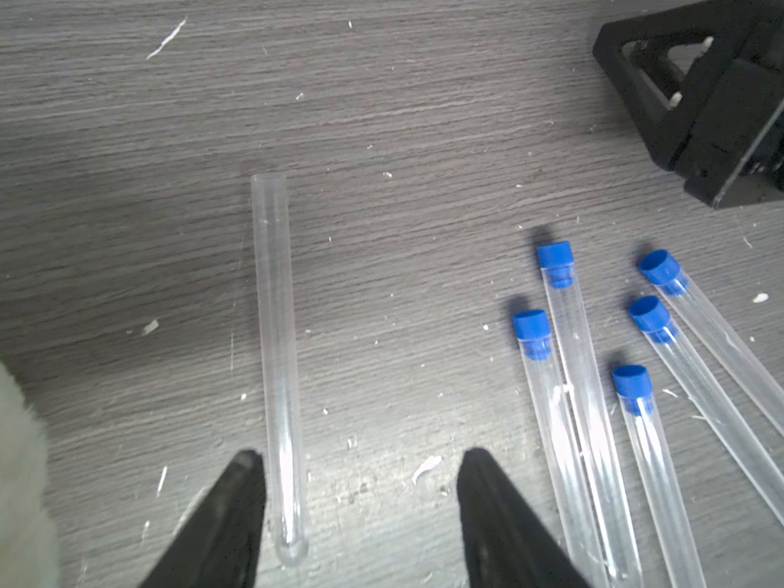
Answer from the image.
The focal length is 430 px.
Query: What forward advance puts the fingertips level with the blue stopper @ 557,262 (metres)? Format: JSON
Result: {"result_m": 0.112}
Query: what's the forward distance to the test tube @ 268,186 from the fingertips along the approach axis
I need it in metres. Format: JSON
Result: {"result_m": 0.116}
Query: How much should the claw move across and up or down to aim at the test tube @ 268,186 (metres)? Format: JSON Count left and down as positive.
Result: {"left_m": 0.036, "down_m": -0.021}
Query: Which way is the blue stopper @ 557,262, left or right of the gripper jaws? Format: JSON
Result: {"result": "right"}
